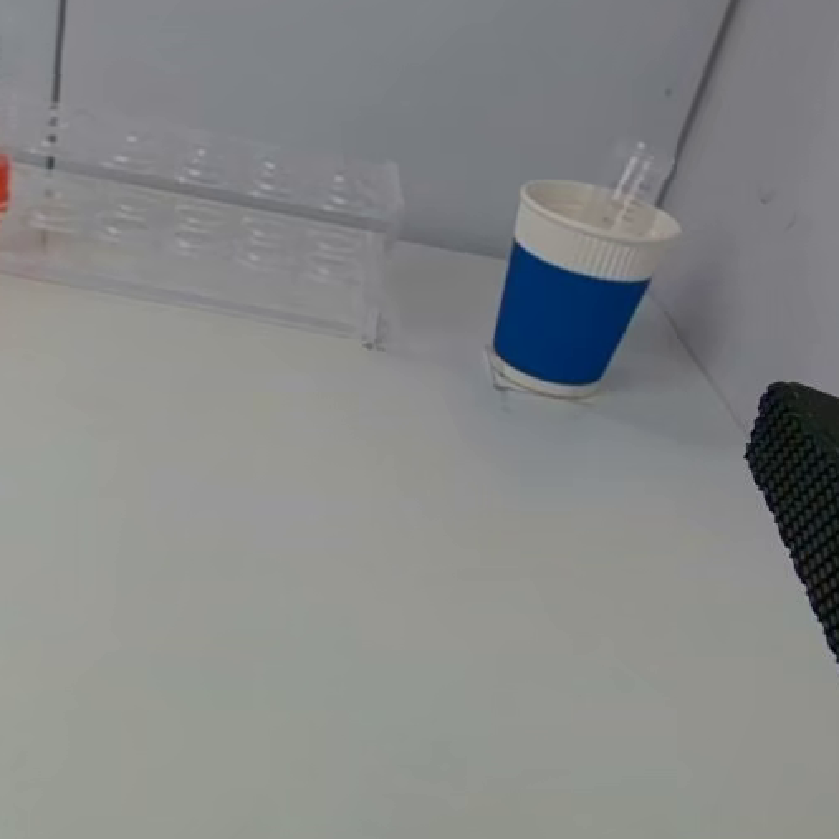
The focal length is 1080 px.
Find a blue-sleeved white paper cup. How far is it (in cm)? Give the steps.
Pixel: (580, 262)
Edges: (507, 277), (637, 303)
Span in pixels = sqrt((637 - 507)^2 + (303 - 277)^2) = 133 px
Actual span ≈ 6.2 cm
Depth = focal length * actual span / span in pixels = 1080 * 6.2 / 133 = 50.3 cm
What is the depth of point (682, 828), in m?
0.311
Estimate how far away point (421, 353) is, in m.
0.559
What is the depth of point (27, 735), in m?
0.297
